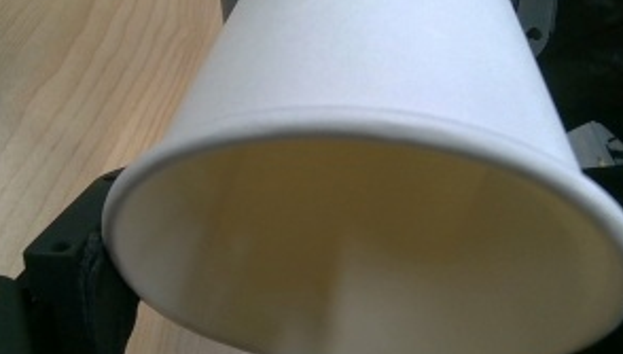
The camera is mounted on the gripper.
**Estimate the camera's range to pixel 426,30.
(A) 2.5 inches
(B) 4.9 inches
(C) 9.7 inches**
A

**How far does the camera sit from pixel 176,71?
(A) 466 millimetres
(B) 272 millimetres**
B

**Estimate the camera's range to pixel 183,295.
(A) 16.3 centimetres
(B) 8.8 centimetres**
B

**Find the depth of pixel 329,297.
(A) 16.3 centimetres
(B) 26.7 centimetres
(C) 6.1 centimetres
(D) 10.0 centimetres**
D

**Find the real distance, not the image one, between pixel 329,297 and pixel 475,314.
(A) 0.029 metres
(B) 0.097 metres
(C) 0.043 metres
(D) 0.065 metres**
A

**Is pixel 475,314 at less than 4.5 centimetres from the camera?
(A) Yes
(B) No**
B

